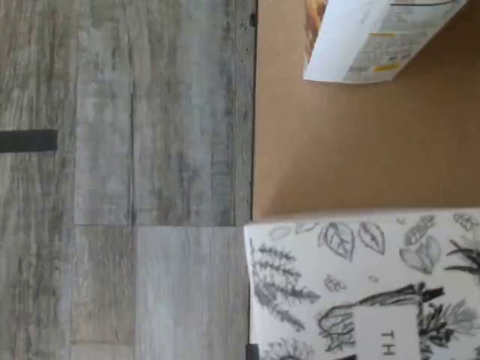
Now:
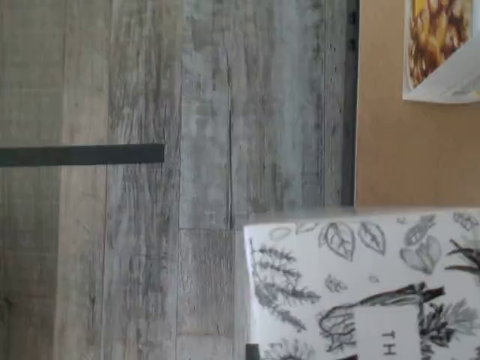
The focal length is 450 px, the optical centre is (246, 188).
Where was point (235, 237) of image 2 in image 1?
[138, 233]
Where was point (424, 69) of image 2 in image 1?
[311, 40]
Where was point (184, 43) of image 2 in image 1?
[81, 18]
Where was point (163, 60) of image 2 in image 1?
[58, 37]
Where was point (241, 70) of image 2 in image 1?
[144, 50]
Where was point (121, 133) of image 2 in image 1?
[10, 118]
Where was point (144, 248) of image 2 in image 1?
[34, 247]
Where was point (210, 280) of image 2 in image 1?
[109, 281]
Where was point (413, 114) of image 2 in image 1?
[315, 95]
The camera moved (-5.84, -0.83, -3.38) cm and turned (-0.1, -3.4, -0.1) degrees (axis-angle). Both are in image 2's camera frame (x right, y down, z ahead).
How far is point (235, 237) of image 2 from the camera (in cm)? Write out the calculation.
In image 1: (138, 233)
Lens distortion: small
With the camera's turn undone = (138, 233) rotated by (0.1, 3.4, 0.1) degrees = (166, 231)
Parallax in x = 166 - 235 = -69 px
Pixels from centre = 166 - 246 = -80 px
Depth = (focal length * move right - pixels from centre * move ahead) / parallax = (450 * (-5.84) - (-80) * (-3.38)) / (-69) = (-2628 - 270.4) / (-69) = -2898.4 / (-69) = 42.0 cm
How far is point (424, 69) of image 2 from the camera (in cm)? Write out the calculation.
In image 1: (311, 40)
Lens distortion: small
With the camera's turn undone = (311, 40) rotated by (0.1, 3.4, 0.1) degrees = (339, 38)
Parallax in x = 339 - 424 = -85 px
Pixels from centre = 339 - 246 = 93 px
Depth = (focal length * move right - pixels from centre * move ahead) / parallax = (450 * (-5.84) - 93 * (-3.38)) / (-85) = (-2628 - (-314.34)) / (-85) = -2313.66 / (-85) = 27.2 cm
